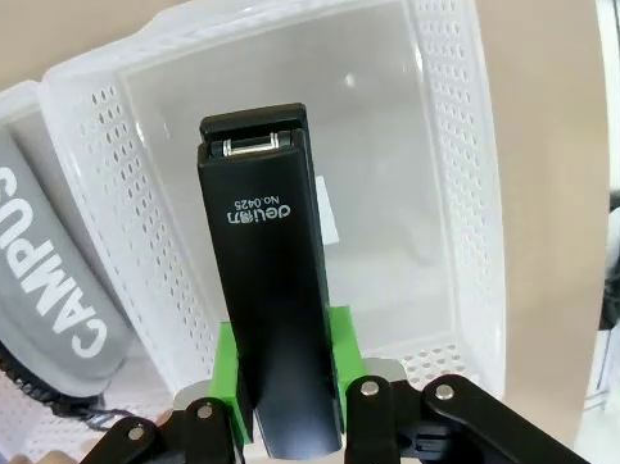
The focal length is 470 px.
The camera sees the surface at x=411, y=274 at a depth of 0.346 meters.
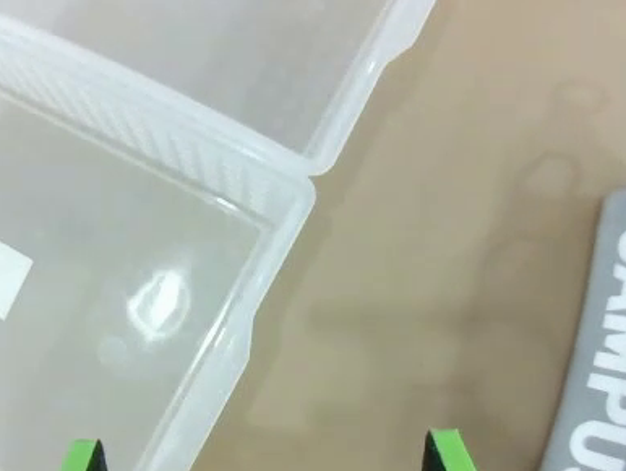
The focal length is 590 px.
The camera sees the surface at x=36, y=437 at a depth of 0.266 meters.
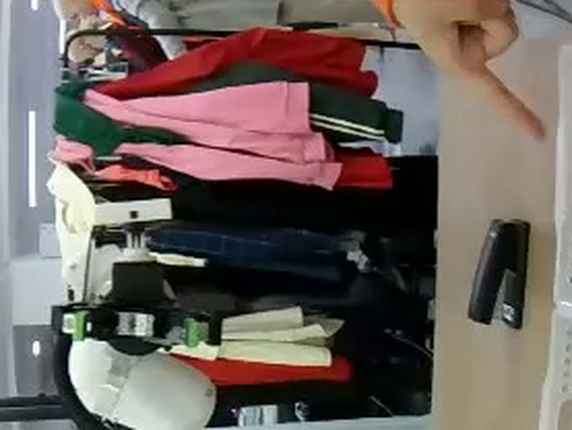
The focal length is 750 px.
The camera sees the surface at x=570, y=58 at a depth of 0.573 meters.
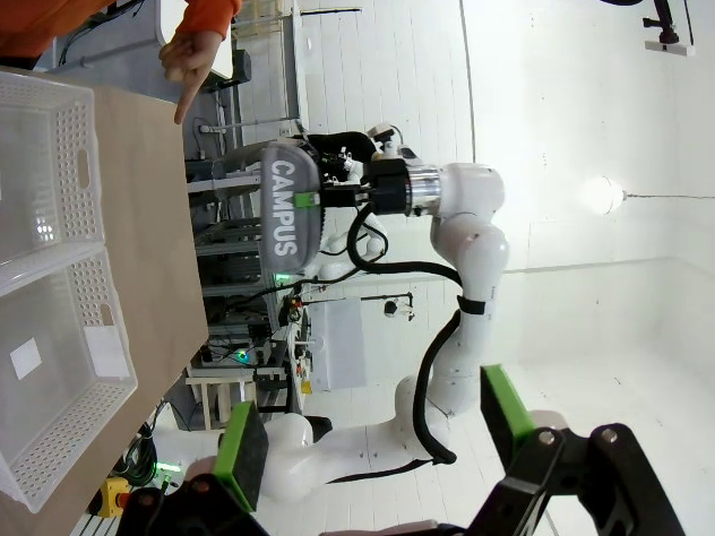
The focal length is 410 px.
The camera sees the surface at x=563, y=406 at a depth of 3.401 meters.
